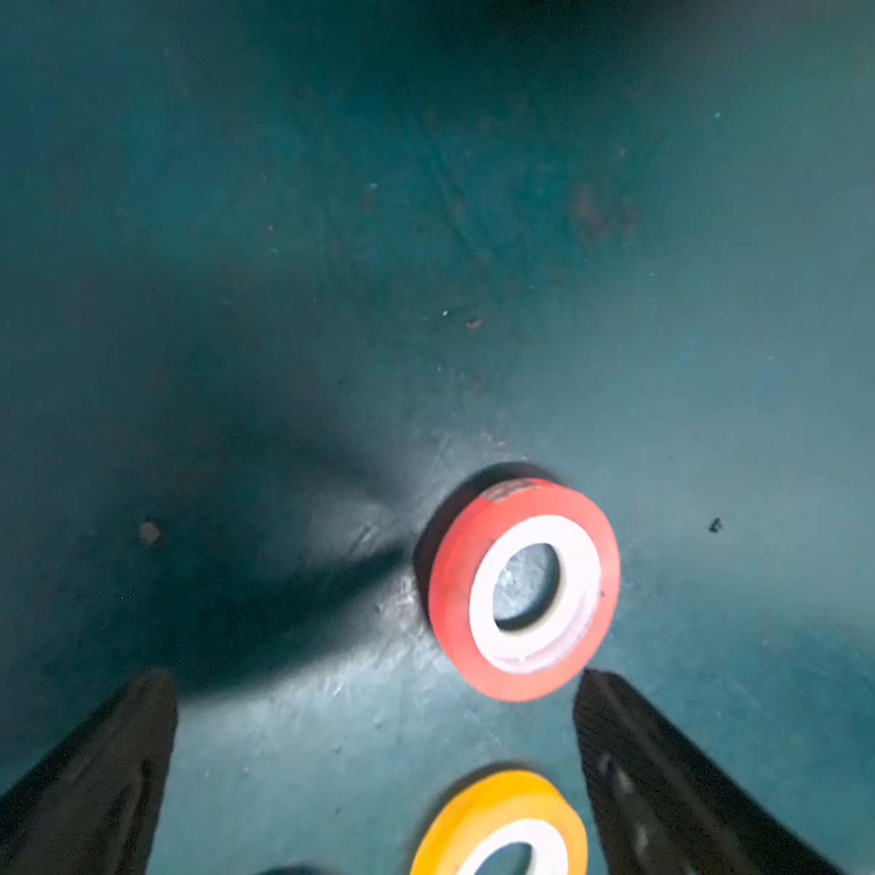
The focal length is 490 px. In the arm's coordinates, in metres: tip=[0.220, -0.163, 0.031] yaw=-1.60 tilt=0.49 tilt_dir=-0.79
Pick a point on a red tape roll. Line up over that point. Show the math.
Red tape roll: pixel (453, 575)
Spot straight below the gripper: (348, 645)
Offset right in the picture ≈ 0.025 m
Offset up in the picture ≈ 0.015 m
Picture right, in the arm's axes = (cos(yaw), sin(yaw)) = (cos(-1.60), sin(-1.60)) = (-0.029, -1.000)
Picture up, in the arm's axes = (-sin(yaw), cos(yaw)) = (1.000, -0.029)
Move = offset right * picture right + offset up * picture up = 0.025 * (-0.029, -1.000) + 0.015 * (1.000, -0.029) = (0.014, -0.025) m
Goal = tip + move = (0.220, -0.163) + (0.014, -0.025) = (0.234, -0.188) m
Distance to move = sqrt(0.014^2 + (-0.025)^2) = 0.029 m
Lined up to begin with (within 0.02 m)? 0.029 >= 0.02, so no
